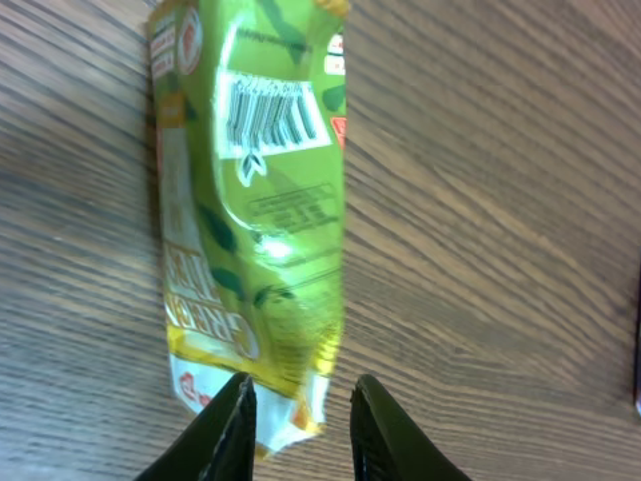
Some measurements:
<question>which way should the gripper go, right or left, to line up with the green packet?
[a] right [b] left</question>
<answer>[b]</answer>
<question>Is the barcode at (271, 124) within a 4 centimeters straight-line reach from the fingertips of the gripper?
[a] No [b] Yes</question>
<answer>[a]</answer>
